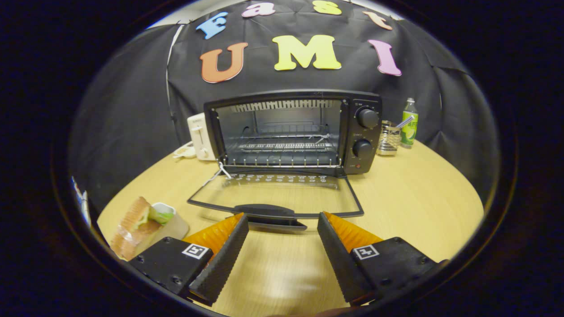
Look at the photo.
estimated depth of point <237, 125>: 33.6 cm
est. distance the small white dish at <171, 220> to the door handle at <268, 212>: 13.4 cm
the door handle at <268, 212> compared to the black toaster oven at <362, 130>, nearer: the door handle
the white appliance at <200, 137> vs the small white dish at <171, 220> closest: the small white dish
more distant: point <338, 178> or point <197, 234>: point <338, 178>
